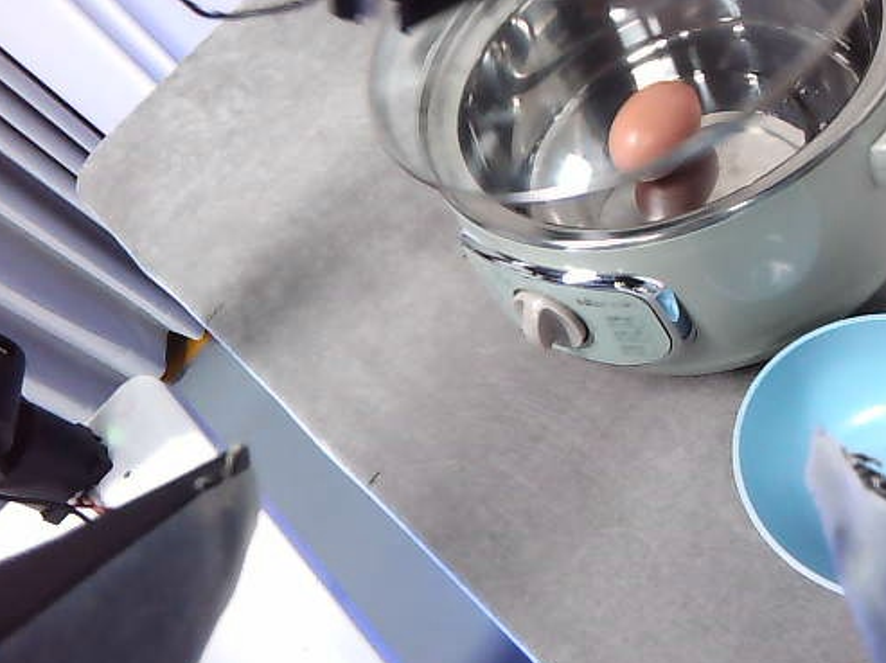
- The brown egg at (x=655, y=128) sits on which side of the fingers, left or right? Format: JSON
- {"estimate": "right"}
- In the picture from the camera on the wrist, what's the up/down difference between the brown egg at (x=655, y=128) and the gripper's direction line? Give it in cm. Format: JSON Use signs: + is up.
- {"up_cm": 1.0}
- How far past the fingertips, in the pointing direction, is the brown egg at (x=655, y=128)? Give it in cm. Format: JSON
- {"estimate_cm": 30.4}
